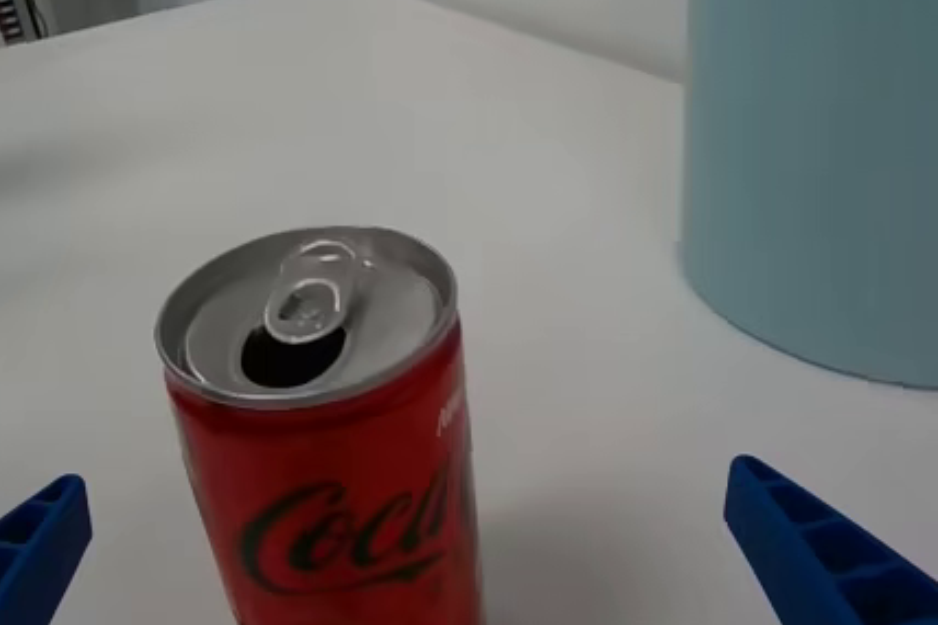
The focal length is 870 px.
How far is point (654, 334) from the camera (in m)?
0.300
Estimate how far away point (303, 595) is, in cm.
15.1
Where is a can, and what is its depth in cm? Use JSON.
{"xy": [336, 505], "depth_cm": 14.0}
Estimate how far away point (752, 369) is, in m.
0.279
